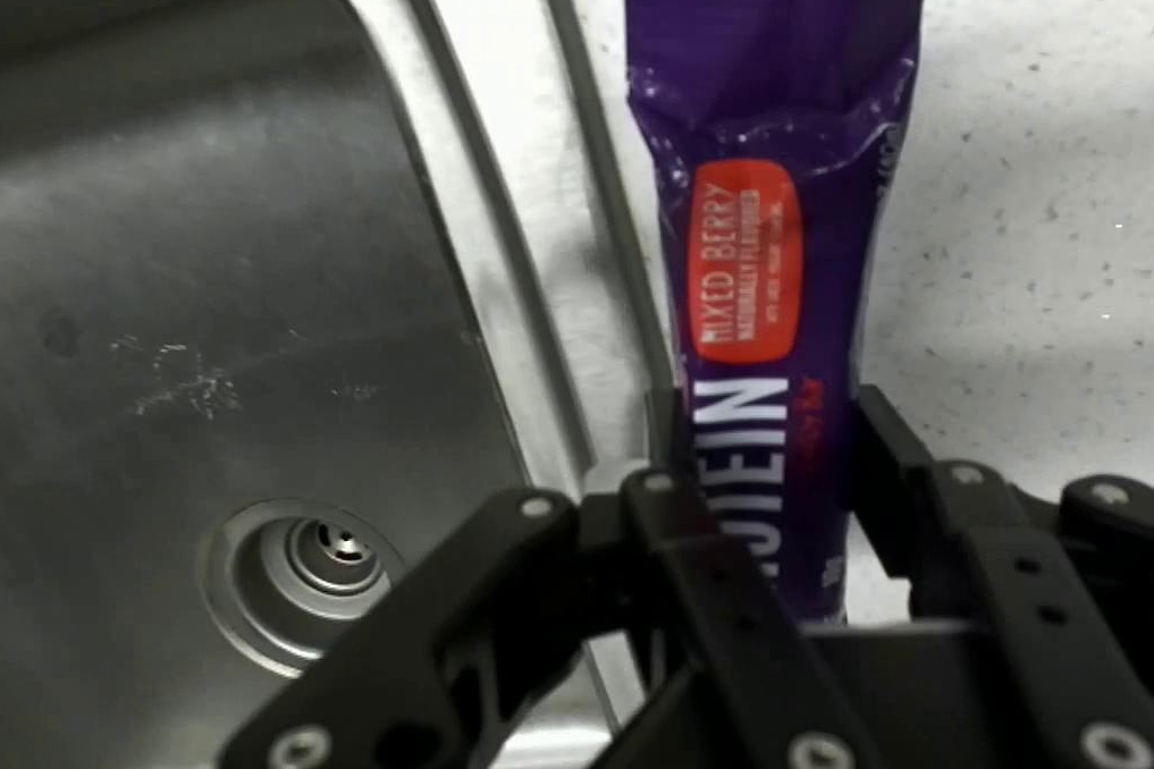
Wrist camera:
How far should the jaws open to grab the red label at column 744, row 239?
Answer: 2 centimeters wide.
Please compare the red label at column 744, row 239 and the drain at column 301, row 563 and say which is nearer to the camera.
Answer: Going with the red label.
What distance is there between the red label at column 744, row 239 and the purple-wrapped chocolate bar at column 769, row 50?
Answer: Estimated: 3 centimeters.
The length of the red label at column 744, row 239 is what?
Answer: It measures roughly 3 centimeters.
